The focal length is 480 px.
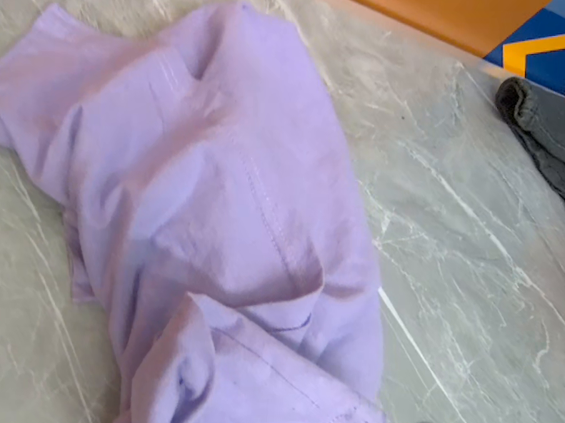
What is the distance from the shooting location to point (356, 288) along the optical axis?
12.23 inches

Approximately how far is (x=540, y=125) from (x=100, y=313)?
1.359ft

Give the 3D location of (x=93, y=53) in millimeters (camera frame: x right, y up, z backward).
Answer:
(-136, 107, -320)

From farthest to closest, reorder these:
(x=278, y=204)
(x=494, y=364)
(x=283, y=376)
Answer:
(x=494, y=364), (x=278, y=204), (x=283, y=376)

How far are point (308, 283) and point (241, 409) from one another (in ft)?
0.249

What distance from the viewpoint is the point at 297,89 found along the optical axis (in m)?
0.359

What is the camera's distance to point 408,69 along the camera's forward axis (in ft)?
1.574

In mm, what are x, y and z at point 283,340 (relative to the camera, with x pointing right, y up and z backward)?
(-2, -63, -263)

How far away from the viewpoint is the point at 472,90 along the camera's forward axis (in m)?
0.510

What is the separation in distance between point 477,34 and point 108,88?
0.430m

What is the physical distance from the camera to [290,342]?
26.5 cm

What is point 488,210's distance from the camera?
0.453 meters

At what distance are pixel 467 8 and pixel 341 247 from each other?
33.0cm

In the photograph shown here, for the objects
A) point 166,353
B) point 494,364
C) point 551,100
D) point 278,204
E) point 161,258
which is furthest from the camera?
point 551,100

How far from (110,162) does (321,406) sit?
16.1 centimetres

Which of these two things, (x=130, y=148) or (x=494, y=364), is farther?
(x=494, y=364)

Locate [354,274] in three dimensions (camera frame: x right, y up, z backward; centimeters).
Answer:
(4.0, -3.6, -31.6)

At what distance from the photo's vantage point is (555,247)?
1.546 ft

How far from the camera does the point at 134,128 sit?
27.3 centimetres

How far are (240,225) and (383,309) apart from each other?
0.140 meters

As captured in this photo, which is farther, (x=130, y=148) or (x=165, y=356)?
(x=130, y=148)

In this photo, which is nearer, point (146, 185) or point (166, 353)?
point (166, 353)

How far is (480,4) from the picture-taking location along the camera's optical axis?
0.521 metres
